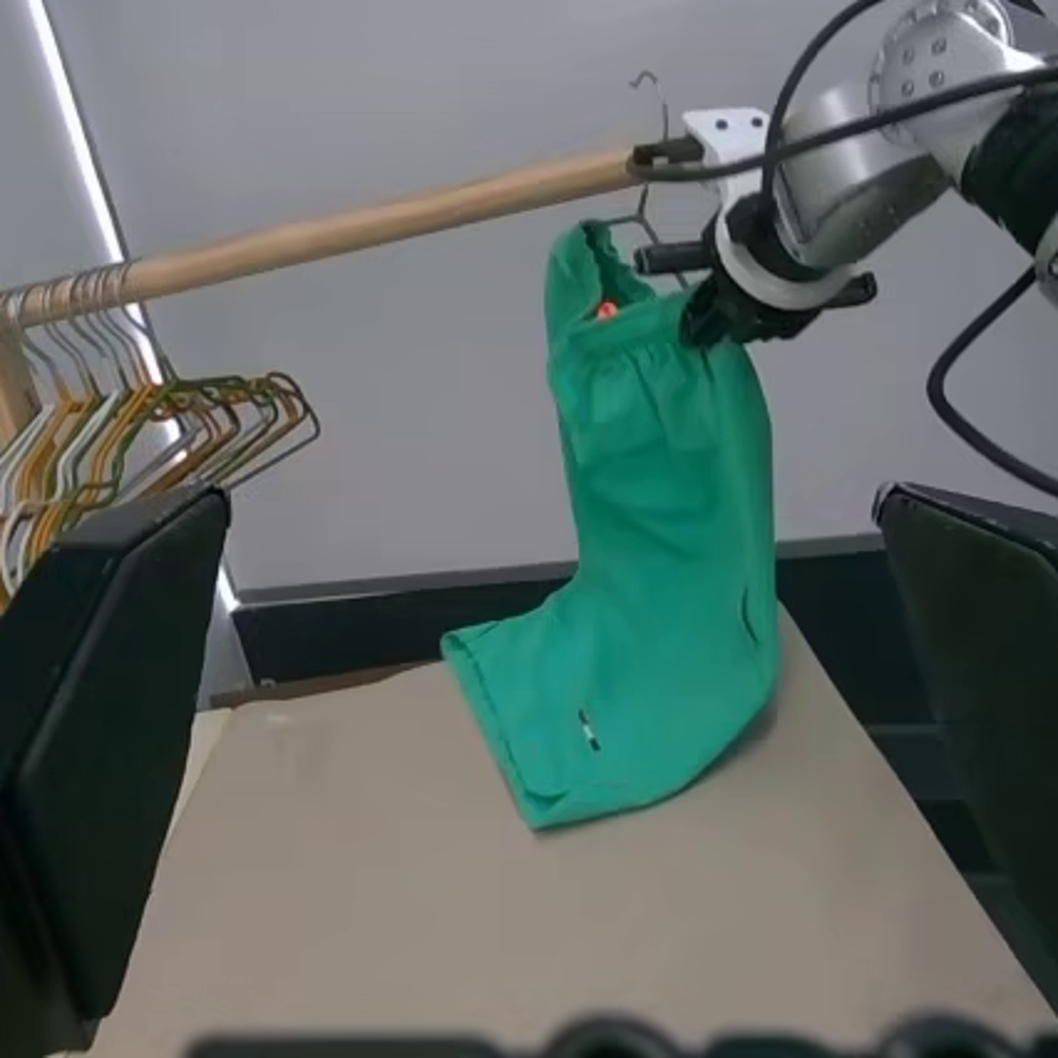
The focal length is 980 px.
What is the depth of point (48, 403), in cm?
69.7
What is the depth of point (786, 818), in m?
0.44
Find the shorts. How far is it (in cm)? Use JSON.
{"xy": [651, 562], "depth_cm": 61.3}
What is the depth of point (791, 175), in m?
0.41
